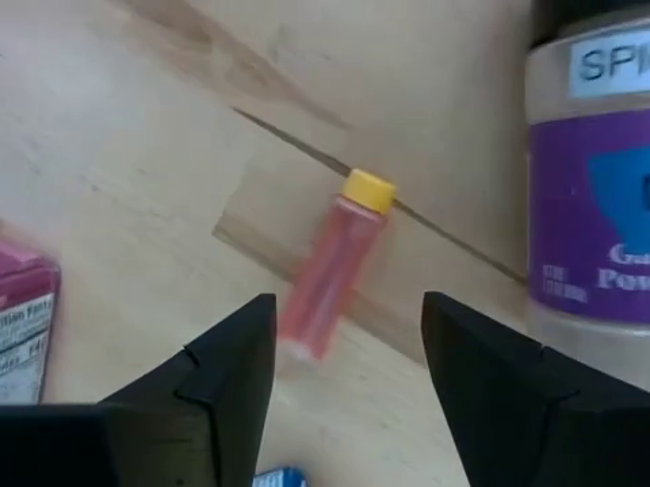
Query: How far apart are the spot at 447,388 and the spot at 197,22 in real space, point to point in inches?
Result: I'd say 5.6 inches.
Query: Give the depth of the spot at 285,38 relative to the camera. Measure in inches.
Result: It's roughly 5.9 inches from the lens.
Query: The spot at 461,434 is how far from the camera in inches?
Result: It's 3.4 inches away.
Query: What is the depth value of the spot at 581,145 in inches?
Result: Approximately 4.1 inches.
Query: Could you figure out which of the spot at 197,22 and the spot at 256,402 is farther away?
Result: The spot at 197,22, by depth.
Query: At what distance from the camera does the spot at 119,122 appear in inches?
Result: 6.5 inches from the camera.
